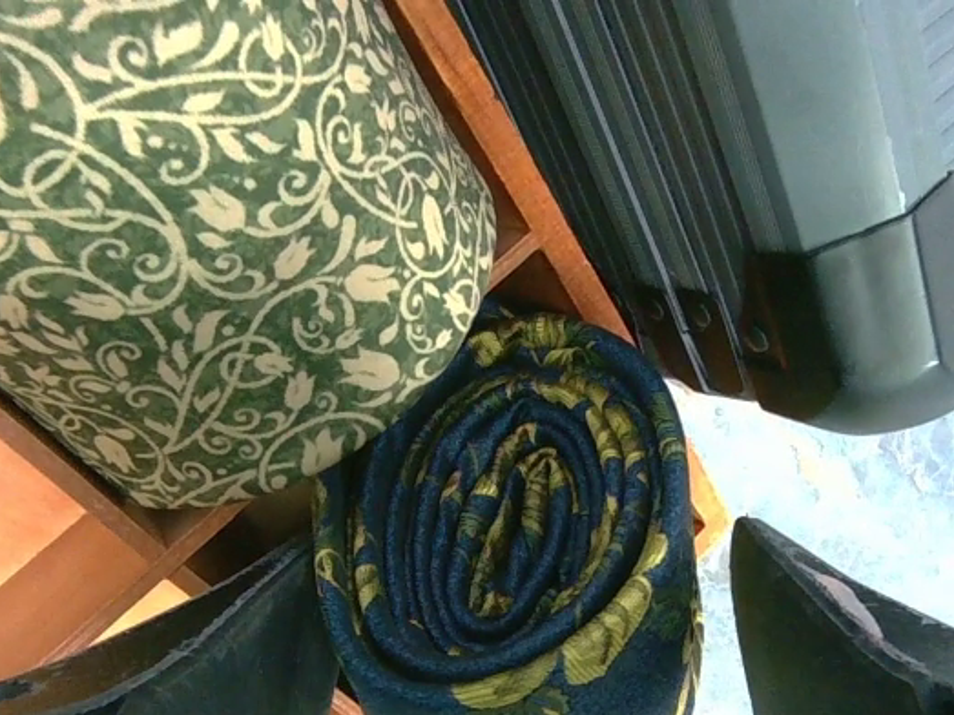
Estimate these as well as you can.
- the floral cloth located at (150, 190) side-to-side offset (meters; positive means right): -0.04
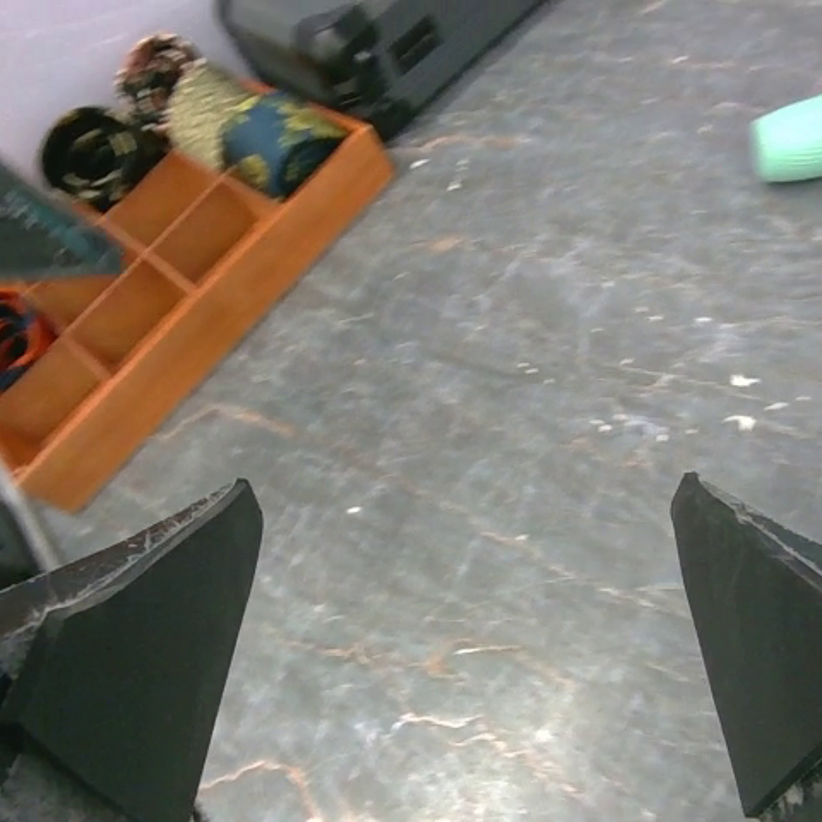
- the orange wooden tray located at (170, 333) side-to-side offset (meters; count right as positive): -0.20
